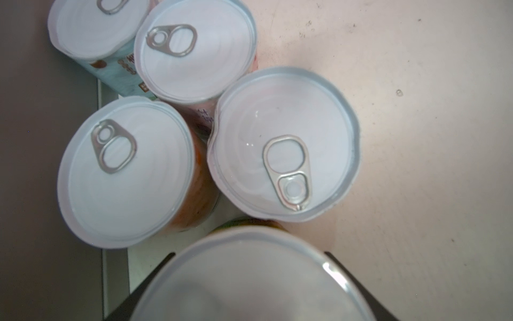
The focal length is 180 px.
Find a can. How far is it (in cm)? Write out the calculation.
Location: (136, 184)
Endpoints: (110, 103), (150, 235)
Span in pixels = sqrt((150 - 110)^2 + (235 - 103)^2) = 138 px
Real span ≈ 7.4 cm
Depth = focal length * real span / span in pixels = 180 * 7.4 / 138 = 9.7 cm
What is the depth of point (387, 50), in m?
0.159
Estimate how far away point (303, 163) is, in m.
0.086
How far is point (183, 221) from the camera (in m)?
0.103
